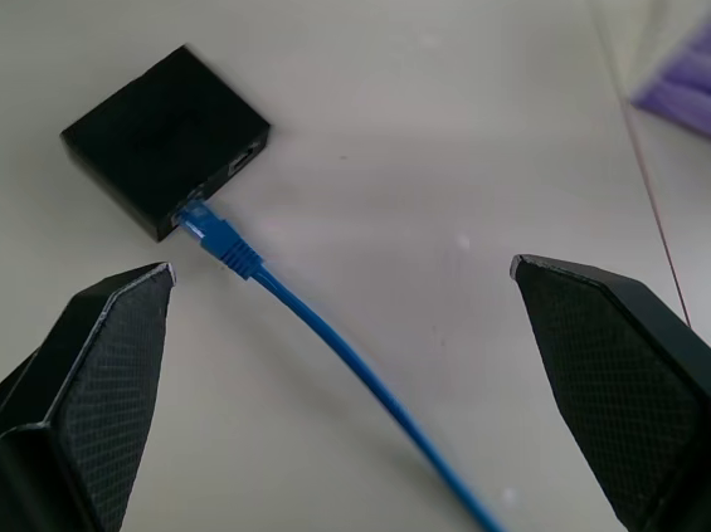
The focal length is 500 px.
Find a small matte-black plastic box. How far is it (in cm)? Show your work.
Position in the image: (175, 132)
Endpoints: (108, 189), (225, 84)
Apparent span = sqrt((225 - 108)^2 + (189 - 84)^2) = 157 px
Real span ≈ 5.6 cm
Distance from the camera = focal length * real span / apparent span = 500 * 5.6 / 157 = 17.8 cm
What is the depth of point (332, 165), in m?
0.192
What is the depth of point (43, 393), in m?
0.060
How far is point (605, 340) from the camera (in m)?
0.072
